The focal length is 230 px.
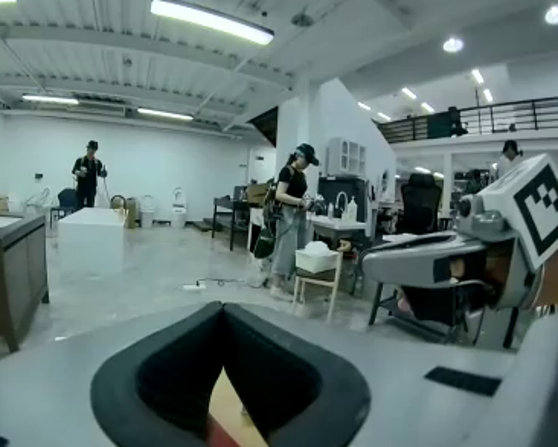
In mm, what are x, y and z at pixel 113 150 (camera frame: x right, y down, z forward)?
(-3494, -1539, 3898)

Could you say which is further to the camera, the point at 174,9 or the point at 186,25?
the point at 186,25

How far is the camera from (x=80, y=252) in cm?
185.4

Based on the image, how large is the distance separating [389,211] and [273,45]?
164.76 inches

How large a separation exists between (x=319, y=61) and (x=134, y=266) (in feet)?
11.91

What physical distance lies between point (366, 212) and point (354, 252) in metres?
0.55

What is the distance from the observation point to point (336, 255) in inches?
80.43

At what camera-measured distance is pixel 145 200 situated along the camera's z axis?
443.6cm

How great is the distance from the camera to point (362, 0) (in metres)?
1.47

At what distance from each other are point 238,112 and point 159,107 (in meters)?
1.73

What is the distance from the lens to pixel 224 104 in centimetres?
430.2

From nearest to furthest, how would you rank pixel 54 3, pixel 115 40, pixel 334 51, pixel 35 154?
pixel 54 3
pixel 115 40
pixel 334 51
pixel 35 154

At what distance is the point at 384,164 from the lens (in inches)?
211.58

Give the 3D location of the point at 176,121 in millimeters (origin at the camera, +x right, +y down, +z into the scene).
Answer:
(-2209, -2269, 4386)

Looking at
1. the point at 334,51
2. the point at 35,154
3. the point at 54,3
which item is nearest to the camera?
the point at 54,3

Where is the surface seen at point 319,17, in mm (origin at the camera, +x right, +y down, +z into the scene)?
(552, -2095, 1897)

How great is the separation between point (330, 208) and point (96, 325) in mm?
2600

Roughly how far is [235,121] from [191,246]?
2.85 metres

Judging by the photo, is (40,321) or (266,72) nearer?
(40,321)

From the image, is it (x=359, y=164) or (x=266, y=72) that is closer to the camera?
(x=266, y=72)

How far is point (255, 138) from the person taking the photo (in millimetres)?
5128

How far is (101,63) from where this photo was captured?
229.8 centimetres

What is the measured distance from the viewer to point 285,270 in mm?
2319
